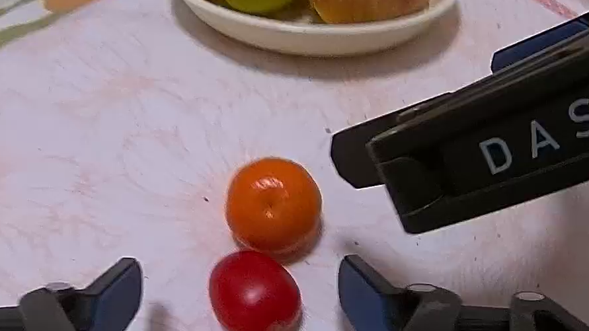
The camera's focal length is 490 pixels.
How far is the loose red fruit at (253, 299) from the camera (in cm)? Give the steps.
Physical size ~ 3.0 cm
Edge pixels: (216, 318), (294, 279)
Size in pixels = sqrt((294 - 216)**2 + (318 - 279)**2) = 87 px
Distance = focal length * physical size / size in pixels = 490 * 3.0 / 87 = 16.9 cm
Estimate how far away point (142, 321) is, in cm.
17.9
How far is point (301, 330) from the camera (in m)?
0.175
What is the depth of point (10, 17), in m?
0.629
